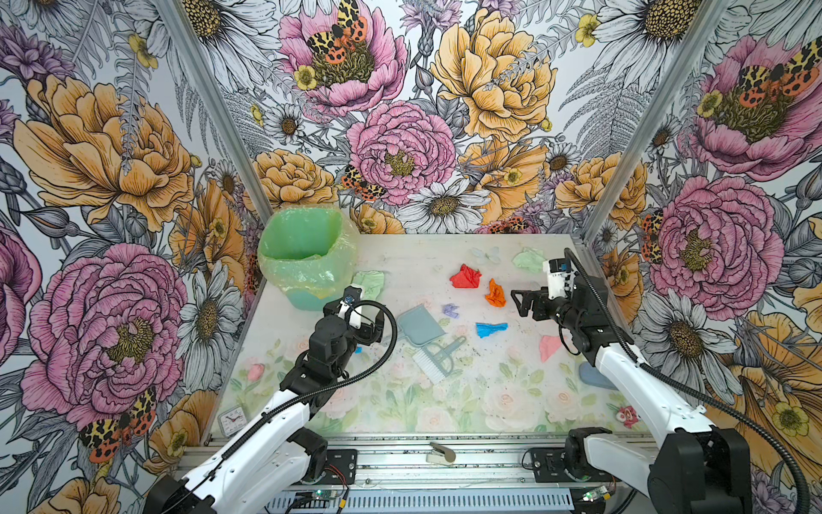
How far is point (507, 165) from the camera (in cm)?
105.1
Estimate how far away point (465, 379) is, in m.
0.889
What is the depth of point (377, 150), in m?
0.998
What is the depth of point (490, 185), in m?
1.104
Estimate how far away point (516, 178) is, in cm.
108.7
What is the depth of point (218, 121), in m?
0.879
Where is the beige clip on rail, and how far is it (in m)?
(443, 455), 0.754 m
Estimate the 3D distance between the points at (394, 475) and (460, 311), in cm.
47.4
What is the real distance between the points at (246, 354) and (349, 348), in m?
0.440
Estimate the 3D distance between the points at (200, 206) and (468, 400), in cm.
85.2
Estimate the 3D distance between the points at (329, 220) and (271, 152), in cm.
29.0
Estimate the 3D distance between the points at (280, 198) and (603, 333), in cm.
104.3
